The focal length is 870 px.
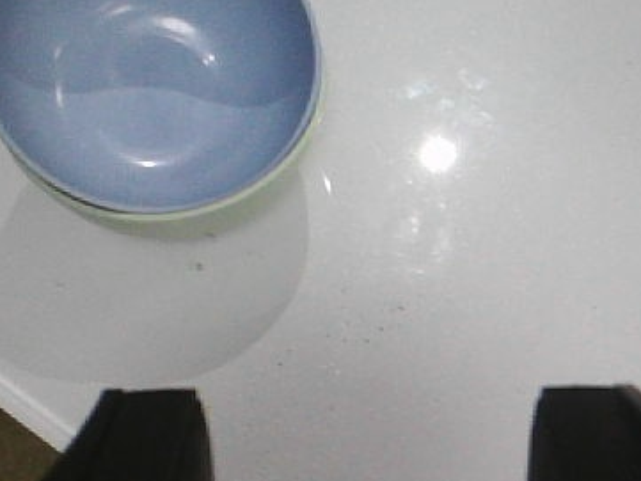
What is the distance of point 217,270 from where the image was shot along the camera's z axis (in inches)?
15.24

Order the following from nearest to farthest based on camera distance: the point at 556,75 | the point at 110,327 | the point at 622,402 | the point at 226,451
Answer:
1. the point at 622,402
2. the point at 226,451
3. the point at 110,327
4. the point at 556,75

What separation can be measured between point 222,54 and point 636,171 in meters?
0.201

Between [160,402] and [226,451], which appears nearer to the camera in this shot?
[160,402]

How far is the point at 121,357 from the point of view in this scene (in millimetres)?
370

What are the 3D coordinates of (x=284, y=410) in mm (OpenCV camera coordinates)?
(-14, 69, 359)

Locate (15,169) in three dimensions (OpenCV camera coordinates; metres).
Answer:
(-0.142, -0.033, 0.413)

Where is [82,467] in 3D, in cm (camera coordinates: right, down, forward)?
(-2.5, 2.4, 9.5)

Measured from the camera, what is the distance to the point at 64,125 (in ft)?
1.261

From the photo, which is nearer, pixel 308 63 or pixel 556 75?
pixel 308 63

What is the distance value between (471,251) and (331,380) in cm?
8.7

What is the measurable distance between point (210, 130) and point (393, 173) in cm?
8.7

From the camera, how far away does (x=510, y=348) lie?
0.370m

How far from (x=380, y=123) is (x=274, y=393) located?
142 mm

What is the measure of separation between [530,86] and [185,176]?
0.579ft

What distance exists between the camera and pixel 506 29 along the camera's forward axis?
448 millimetres

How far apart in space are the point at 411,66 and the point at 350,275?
0.121 metres

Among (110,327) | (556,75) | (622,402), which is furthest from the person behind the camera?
(556,75)

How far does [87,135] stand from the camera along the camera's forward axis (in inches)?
15.32

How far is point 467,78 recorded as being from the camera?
434 mm

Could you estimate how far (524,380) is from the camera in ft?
1.192

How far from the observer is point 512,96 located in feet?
1.406

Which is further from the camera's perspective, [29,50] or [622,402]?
[29,50]
